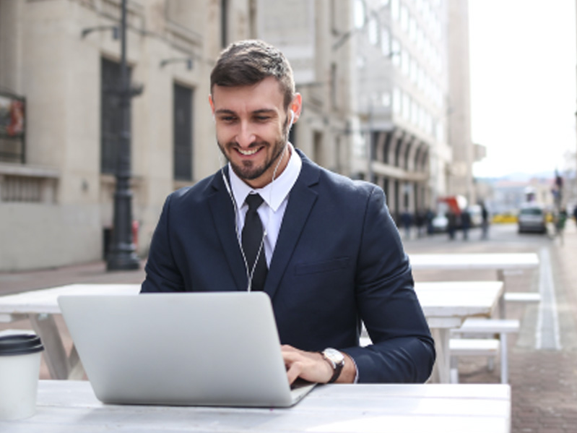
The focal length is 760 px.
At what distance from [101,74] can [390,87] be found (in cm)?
3205

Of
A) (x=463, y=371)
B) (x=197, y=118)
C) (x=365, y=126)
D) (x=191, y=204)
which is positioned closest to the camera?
(x=191, y=204)

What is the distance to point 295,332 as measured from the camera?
2220mm

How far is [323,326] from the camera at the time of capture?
224 centimetres

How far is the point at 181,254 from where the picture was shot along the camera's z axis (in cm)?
243

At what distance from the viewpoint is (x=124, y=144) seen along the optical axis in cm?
1788

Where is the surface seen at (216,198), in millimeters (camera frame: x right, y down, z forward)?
(-227, -57, 2388)

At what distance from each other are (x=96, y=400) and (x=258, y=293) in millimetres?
656

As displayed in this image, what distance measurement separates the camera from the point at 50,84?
2008 centimetres

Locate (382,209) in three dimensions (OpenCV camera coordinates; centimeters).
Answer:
(29, -2, 231)

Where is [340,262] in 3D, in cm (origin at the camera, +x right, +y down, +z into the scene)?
(15, 14, 221)

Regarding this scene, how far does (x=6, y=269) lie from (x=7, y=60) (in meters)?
5.89

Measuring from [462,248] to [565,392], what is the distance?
72.4 ft

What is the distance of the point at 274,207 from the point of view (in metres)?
2.28

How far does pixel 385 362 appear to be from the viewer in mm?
2091

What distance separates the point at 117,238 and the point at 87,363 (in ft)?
53.8

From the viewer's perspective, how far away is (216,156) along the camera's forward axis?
94.8ft

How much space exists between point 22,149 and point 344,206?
63.2 feet

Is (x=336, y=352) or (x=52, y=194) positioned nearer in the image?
(x=336, y=352)

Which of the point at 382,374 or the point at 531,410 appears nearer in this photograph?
the point at 382,374

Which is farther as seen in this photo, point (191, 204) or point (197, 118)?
point (197, 118)

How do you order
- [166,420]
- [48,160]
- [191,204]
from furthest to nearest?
[48,160] → [191,204] → [166,420]

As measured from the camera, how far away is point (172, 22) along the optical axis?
26198 mm
